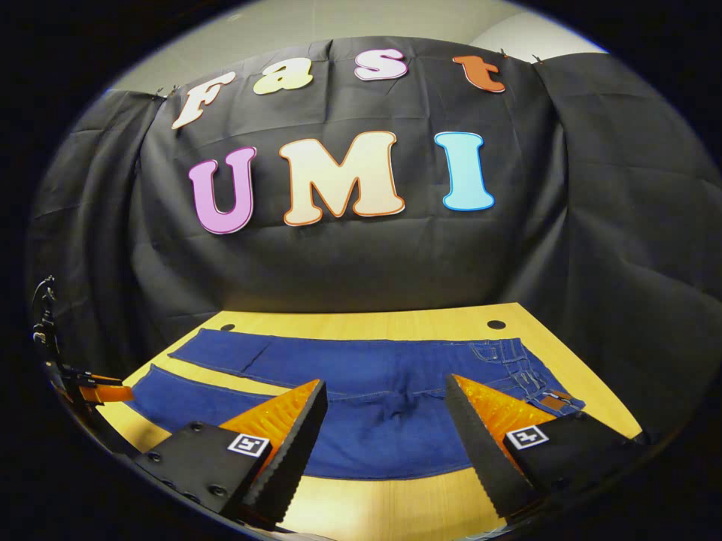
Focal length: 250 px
Roughly how far is point (455, 200) from the table at (368, 323) in the actual scene? Use a full sentence. The distance of point (455, 200) from the table at (368, 323) is about 0.519 m.
Does point (425, 400) or point (409, 182) sit farther from the camera? Use a full sentence. Depth comparison of point (425, 400) and point (409, 182): the farther is point (409, 182).
Estimate the distance from the camera to the table at (368, 323). Use a full sentence. From the lens, the table at (368, 323) is about 0.703 m away.
Give me the range from the camera to point (441, 403). Tell me briefly. Measured from the camera, point (441, 403) is 0.339 m away.
Judging from the image, how far is point (409, 182) from point (425, 400)? Tell me briefly. The distance separating point (409, 182) and point (425, 400) is roughly 0.668 m.
Between point (441, 403) and point (434, 192), how far is it? Use a full sentence. Measured point to point, point (434, 192) and point (441, 403) are 0.659 m apart.
Depth to point (295, 288), please. Use a full sentence. The distance between the camera and point (295, 288) comes out to 0.794 m.
What's the camera's distance to point (432, 144)? Tell me briefly. The distance from the camera to point (432, 144) is 0.658 m.
